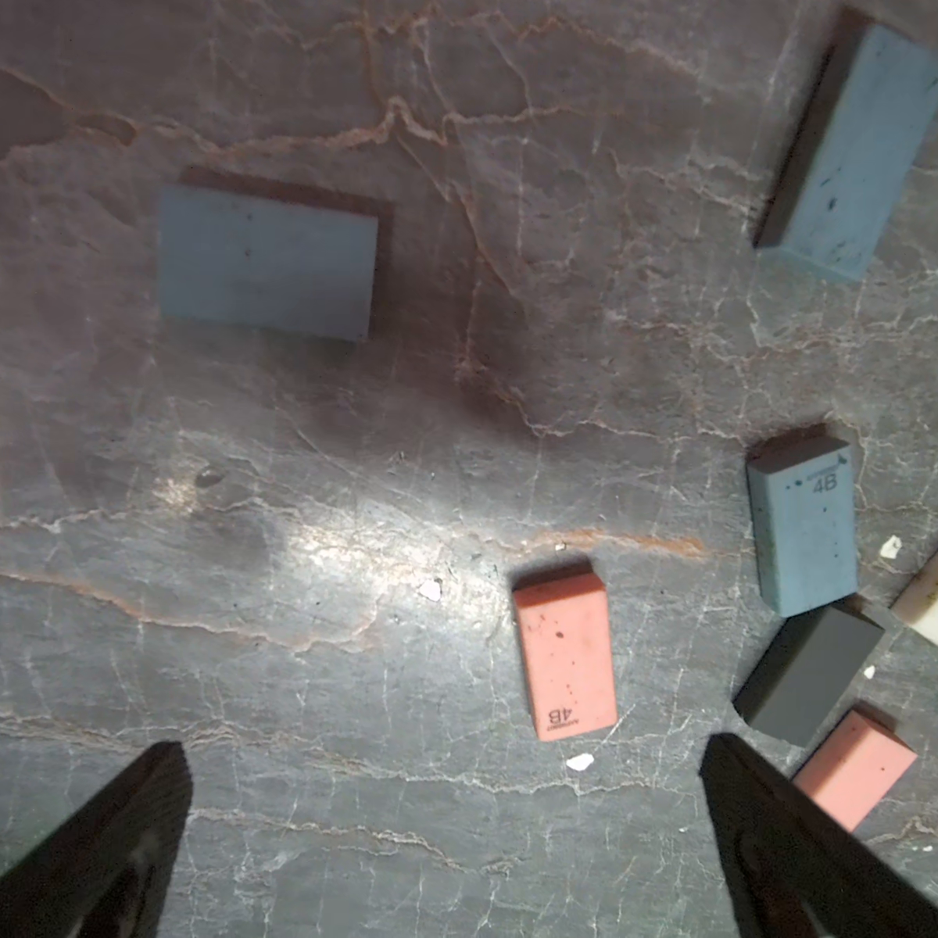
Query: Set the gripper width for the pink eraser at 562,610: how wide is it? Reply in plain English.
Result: Probably around 1.0 inches.
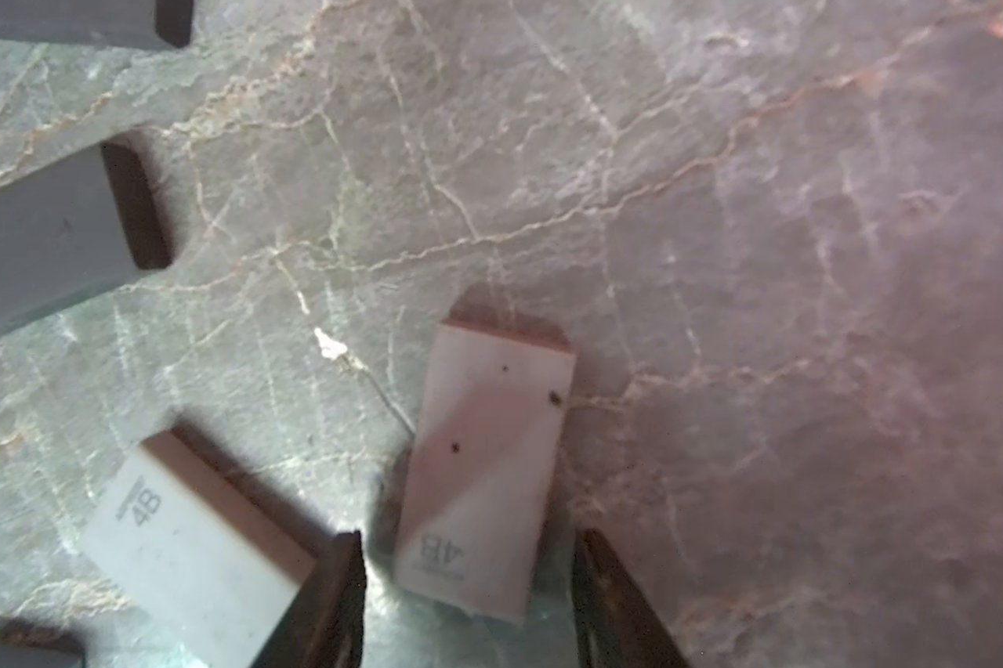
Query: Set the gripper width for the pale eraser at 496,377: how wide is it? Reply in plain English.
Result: Probably around 1.0 inches.
